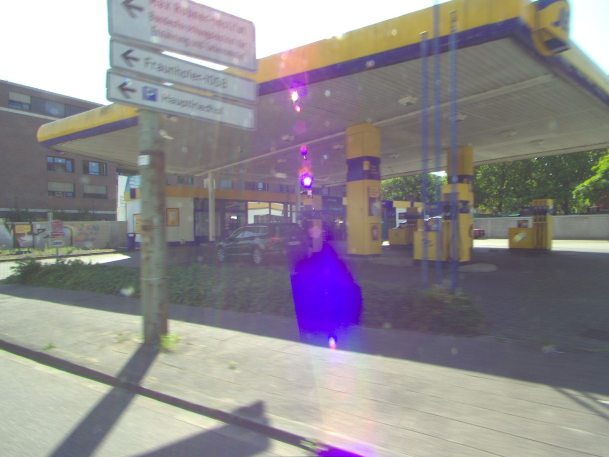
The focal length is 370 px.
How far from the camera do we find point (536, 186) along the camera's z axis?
43086 mm

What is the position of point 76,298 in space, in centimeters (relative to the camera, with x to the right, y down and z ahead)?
(-500, 148, 834)

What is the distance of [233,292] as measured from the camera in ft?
23.1

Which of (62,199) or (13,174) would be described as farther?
(62,199)

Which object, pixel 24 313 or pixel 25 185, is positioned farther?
pixel 25 185

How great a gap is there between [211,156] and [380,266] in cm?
1091

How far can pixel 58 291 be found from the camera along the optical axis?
31.0ft

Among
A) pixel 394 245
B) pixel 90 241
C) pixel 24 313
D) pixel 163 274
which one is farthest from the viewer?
pixel 90 241

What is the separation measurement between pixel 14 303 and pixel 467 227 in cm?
1108

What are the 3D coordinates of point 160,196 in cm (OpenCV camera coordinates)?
(-185, -40, 489)

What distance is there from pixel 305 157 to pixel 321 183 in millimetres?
11642

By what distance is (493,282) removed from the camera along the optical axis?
8481 millimetres

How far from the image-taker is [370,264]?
1230 centimetres

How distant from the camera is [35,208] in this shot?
4391 centimetres

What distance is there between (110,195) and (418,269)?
161ft

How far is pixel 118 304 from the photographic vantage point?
761cm

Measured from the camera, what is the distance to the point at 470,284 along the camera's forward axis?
8460 mm

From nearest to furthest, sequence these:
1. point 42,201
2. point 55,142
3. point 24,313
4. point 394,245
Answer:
1. point 24,313
2. point 55,142
3. point 394,245
4. point 42,201

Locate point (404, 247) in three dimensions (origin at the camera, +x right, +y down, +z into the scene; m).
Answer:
(5.39, 1.00, 20.02)

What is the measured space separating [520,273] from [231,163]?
611 inches

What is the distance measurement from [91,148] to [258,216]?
16.3 metres

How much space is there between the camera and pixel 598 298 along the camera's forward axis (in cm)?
693

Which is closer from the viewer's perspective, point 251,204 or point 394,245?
point 394,245
